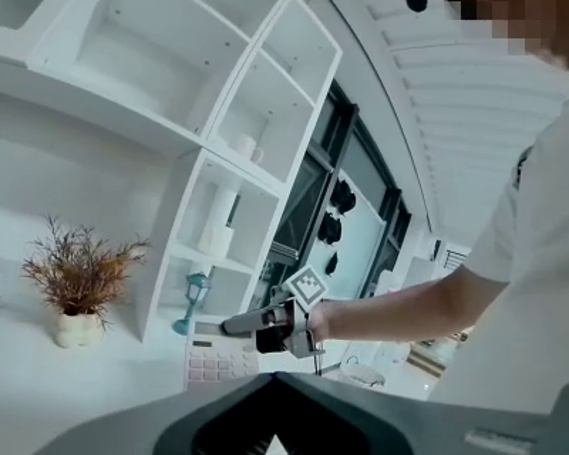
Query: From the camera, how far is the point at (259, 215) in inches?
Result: 27.3 in.
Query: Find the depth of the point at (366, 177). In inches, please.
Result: 102.1 in.
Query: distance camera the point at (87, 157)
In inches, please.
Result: 19.2 in.
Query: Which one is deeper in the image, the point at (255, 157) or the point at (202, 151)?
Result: The point at (255, 157).
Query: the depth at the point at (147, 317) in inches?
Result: 17.0 in.
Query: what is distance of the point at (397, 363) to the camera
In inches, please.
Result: 100.5 in.
